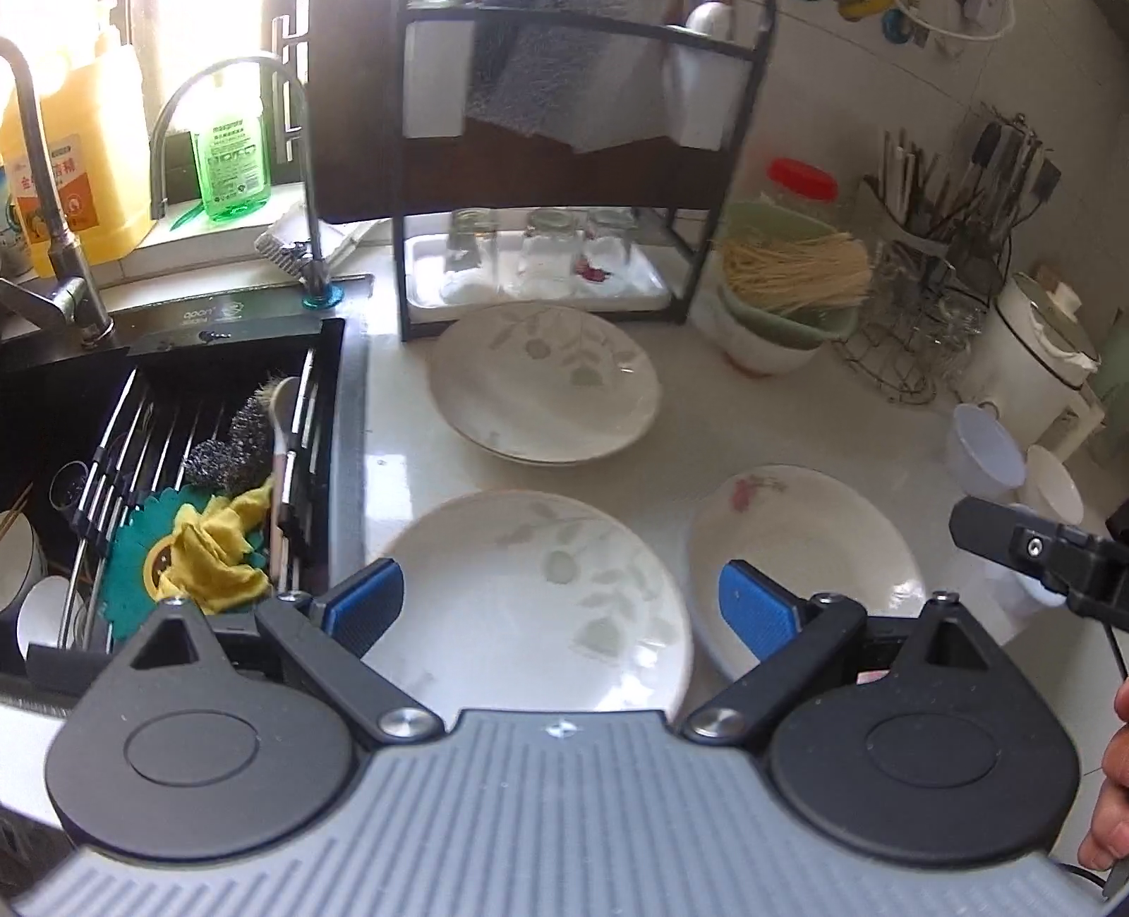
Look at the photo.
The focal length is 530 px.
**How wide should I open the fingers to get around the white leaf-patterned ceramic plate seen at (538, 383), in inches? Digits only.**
7.3

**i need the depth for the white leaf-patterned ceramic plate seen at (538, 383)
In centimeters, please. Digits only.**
45.1

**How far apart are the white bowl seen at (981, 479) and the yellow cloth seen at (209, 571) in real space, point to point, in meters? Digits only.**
0.729

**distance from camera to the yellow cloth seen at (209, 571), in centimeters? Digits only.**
34.3

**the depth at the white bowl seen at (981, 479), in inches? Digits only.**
16.8

